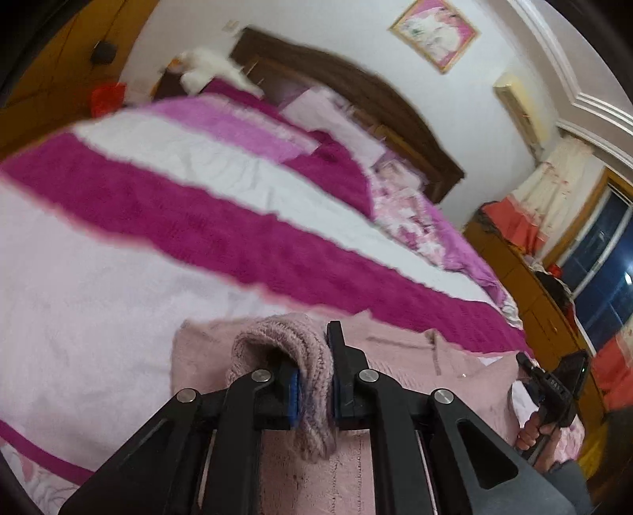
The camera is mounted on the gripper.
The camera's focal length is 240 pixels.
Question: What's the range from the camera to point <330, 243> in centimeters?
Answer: 41.6 centimetres.

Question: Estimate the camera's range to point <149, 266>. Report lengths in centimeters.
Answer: 17.7 centimetres.

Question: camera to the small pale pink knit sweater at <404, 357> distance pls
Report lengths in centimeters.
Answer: 28.5 centimetres.

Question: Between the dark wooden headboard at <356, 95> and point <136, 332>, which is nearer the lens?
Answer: Point <136, 332>.

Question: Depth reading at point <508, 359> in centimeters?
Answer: 28.6 centimetres.

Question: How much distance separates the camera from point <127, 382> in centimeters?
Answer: 10.8 centimetres.

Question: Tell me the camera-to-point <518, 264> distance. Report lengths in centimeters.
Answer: 149.9 centimetres.

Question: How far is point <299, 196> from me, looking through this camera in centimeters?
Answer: 49.3 centimetres.

